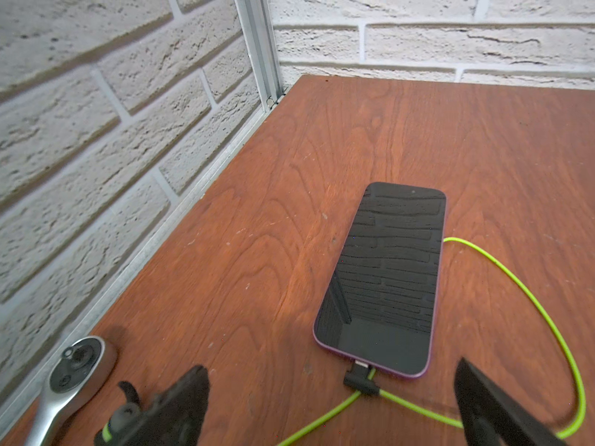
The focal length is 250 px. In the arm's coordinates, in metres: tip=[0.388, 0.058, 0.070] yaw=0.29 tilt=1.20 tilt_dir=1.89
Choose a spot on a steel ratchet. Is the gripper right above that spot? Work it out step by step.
Steel ratchet: pixel (75, 370)
Going straight down, the gripper lands at: (341, 402)
Error right in the image ≈ -0.157 m
Error up in the image ≈ 0.015 m
Image right, in the arm's axes = (cos(yaw), sin(yaw)) = (cos(0.29), sin(0.29)) = (0.958, 0.286)
Image up, in the arm's axes = (-sin(yaw), cos(yaw)) = (-0.286, 0.958)
Move = error right × image right + error up × image up = -0.157 × (0.958, 0.286) + 0.015 × (-0.286, 0.958) = (-0.155, -0.031) m
Target = tip + move = (0.388, 0.058) + (-0.155, -0.031) = (0.233, 0.027) m
Length of the move = √((-0.155)² + (-0.031)²) = 0.158 m
Lined up (within 0.02 m)? 0.158 ≥ 0.02, so no
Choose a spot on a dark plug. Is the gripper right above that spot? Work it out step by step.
Dark plug: pixel (363, 381)
Going straight down, the gripper lands at: (341, 402)
Error right in the image ≈ 0.013 m
Error up in the image ≈ 0.008 m
Image right, in the arm's axes = (cos(yaw), sin(yaw)) = (cos(0.29), sin(0.29)) = (0.958, 0.286)
Image up, in the arm's axes = (-sin(yaw), cos(yaw)) = (-0.286, 0.958)
Move = error right × image right + error up × image up = 0.013 × (0.958, 0.286) + 0.008 × (-0.286, 0.958) = (0.010, 0.011) m
Target = tip + move = (0.388, 0.058) + (0.010, 0.011) = (0.398, 0.069) m
Length of the move = √(0.010² + 0.011²) = 0.015 m
Lined up (within 0.02 m)? 0.015 < 0.02, so yes
